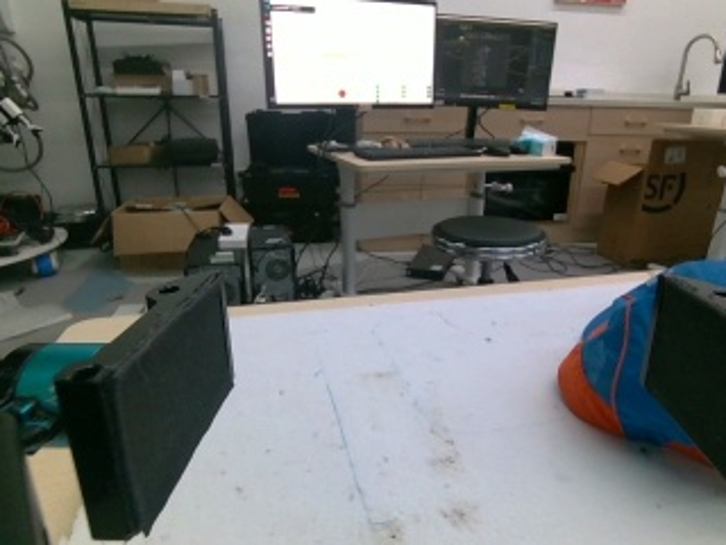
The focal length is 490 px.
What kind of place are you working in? A cluttered lab or workshop
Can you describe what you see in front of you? A scuffed white tabletop with a blue and orange fabric item at the right, black gripper fingers on both sides, and a desk with two monitors, a stool, shelves and boxes behind it.
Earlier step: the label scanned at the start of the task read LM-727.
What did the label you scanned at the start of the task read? The label read LM-727.
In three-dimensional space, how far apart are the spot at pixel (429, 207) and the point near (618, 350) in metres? I'd say 1.72 m.
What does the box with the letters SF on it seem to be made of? Brown cardboard
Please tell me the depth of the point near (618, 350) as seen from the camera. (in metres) Depth: 0.27 m.
